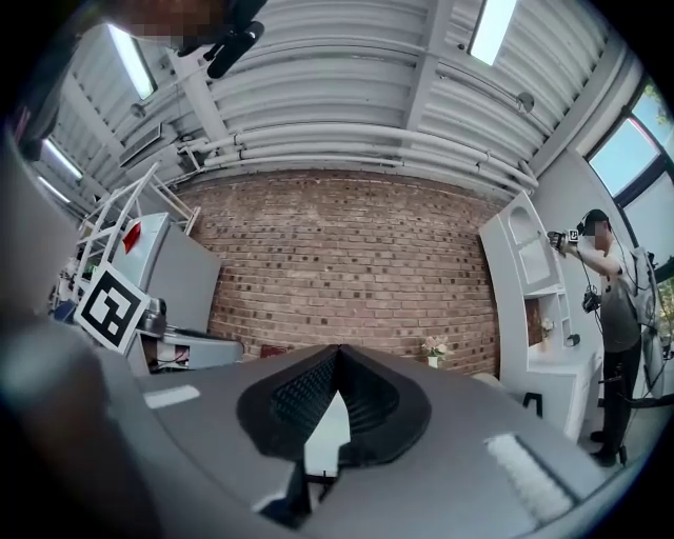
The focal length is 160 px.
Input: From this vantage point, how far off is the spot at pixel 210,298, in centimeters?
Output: 89.0 cm.
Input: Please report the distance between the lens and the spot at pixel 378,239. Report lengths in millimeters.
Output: 1149 mm.
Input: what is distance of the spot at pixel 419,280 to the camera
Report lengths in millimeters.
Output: 1039 mm.
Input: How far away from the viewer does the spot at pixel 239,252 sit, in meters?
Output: 1.112 m.
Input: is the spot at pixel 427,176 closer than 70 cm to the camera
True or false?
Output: False.
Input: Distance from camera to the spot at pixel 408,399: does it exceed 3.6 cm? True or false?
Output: True.
